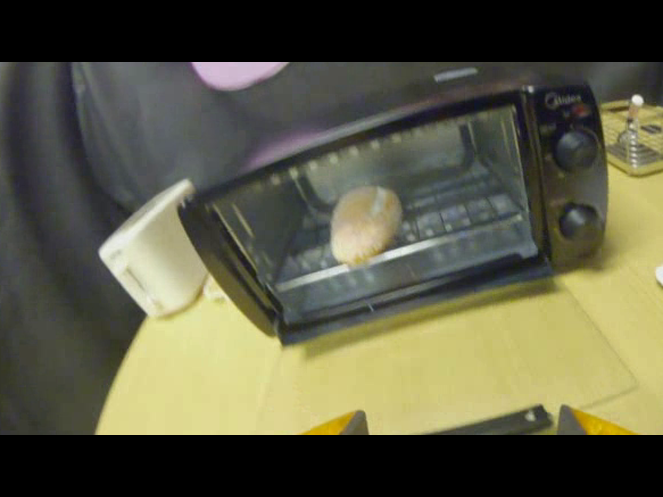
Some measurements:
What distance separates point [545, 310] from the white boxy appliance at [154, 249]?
53.0 cm.
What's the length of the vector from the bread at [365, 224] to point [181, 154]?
68.3 cm.
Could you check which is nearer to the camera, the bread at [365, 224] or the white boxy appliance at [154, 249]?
The bread.
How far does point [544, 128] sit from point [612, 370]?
21.7 cm.
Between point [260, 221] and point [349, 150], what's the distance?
14.3 cm.
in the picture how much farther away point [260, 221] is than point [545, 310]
7.9 cm.
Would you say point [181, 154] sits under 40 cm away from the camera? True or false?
False.
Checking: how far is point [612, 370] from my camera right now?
20.3 cm.
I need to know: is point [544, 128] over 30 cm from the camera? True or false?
False.
